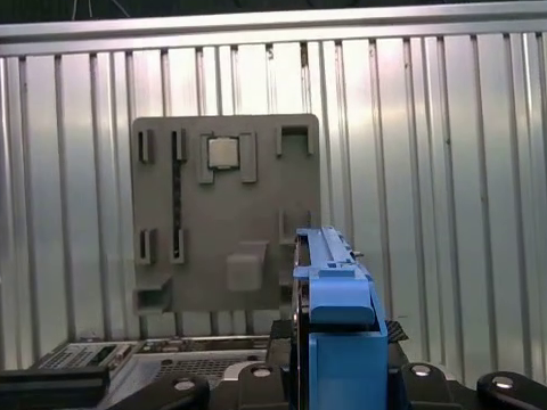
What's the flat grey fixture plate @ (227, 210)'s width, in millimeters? about 206 millimeters
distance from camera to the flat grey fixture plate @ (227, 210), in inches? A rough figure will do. about 20 inches
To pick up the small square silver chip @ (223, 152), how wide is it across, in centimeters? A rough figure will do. about 3 centimeters
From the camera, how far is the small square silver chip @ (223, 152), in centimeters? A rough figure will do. about 50 centimeters
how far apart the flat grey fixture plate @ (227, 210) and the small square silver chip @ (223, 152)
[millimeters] about 65 millimeters
